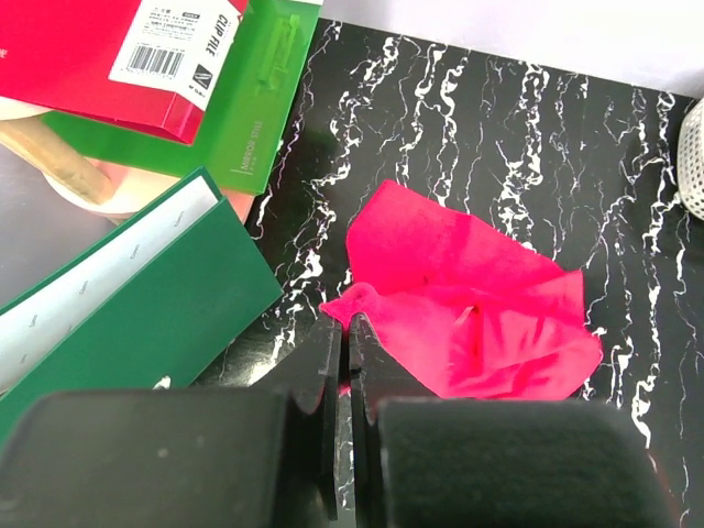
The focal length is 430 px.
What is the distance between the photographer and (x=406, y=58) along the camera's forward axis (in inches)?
26.84

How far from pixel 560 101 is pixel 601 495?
2.513 ft

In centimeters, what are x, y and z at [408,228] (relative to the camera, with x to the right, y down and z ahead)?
(7.7, -5.6, 60.5)

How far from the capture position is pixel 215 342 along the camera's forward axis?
0.502m

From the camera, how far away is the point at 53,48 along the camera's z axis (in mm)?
240

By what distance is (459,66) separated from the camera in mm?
682

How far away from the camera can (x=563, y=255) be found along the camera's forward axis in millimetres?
608

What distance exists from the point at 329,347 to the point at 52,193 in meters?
0.487

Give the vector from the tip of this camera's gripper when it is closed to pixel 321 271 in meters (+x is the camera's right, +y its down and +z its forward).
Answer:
(-0.042, -0.015, 0.441)

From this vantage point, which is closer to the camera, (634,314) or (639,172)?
(634,314)

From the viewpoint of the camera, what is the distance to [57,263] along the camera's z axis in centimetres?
48.5

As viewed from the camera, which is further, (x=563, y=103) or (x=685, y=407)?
(x=563, y=103)

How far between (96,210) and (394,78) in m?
0.478

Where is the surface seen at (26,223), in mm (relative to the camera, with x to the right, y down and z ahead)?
(-335, -45, 435)

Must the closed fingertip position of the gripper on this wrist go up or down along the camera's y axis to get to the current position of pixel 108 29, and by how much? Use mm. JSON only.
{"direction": "up", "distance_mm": 156}

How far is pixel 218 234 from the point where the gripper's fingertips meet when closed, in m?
0.188

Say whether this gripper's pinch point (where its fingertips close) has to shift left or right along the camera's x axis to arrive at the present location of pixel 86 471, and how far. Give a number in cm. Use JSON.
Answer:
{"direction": "left", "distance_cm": 1.7}

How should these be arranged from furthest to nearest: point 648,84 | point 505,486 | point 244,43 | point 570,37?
point 648,84 > point 570,37 > point 244,43 > point 505,486

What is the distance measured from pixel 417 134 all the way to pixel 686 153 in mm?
383

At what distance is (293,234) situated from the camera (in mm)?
602

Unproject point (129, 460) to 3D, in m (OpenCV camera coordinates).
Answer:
(-0.016, 0.014, 0.031)

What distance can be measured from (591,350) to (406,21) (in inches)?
21.71

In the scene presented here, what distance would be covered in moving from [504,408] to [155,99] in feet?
0.826

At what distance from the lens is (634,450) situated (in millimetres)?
32

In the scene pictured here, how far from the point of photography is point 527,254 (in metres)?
0.600

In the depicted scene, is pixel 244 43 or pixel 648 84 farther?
pixel 648 84

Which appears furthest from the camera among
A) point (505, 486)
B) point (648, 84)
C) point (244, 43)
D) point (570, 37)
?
point (648, 84)
